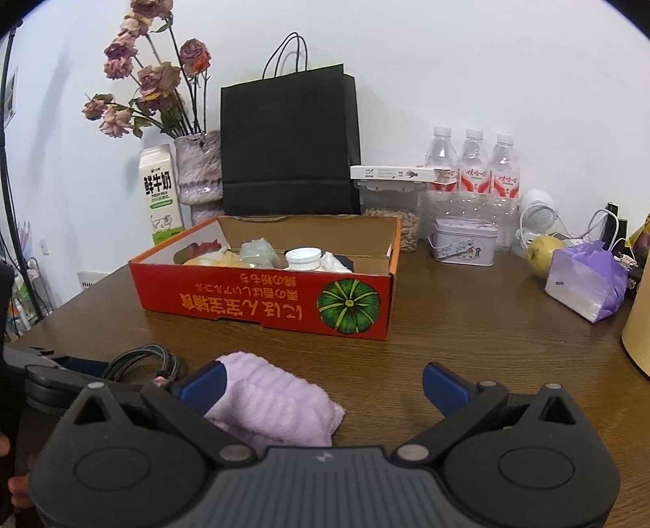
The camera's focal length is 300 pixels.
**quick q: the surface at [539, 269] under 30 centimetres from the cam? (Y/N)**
N

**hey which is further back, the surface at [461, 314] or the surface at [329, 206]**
the surface at [329, 206]

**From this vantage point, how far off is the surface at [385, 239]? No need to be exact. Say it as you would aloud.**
forty-seven centimetres

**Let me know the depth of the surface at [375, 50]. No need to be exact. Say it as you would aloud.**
forty-five centimetres

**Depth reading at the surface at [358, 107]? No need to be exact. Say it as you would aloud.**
fifty-one centimetres

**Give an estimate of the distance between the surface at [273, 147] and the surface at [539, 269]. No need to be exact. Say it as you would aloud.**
forty-nine centimetres

